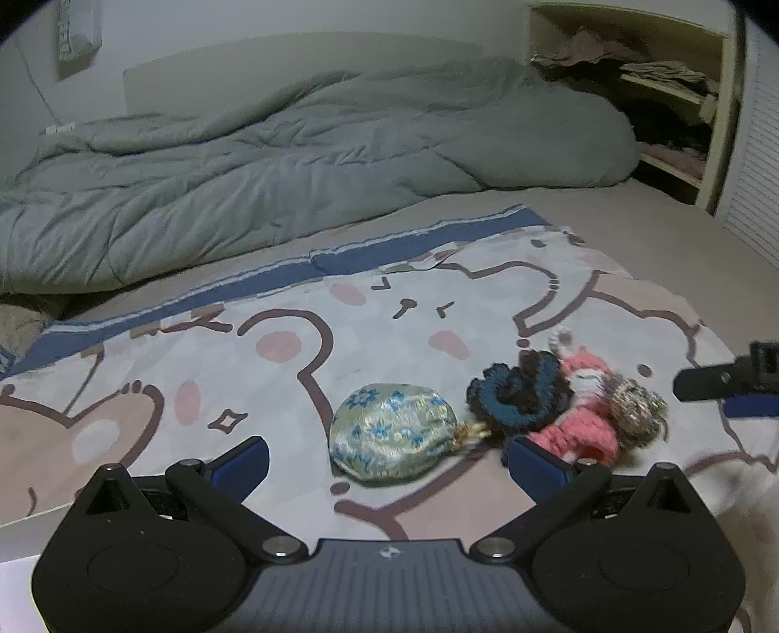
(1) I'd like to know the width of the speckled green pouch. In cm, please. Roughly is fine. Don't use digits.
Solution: Nine centimetres.
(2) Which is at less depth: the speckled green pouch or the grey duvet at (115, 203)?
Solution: The speckled green pouch.
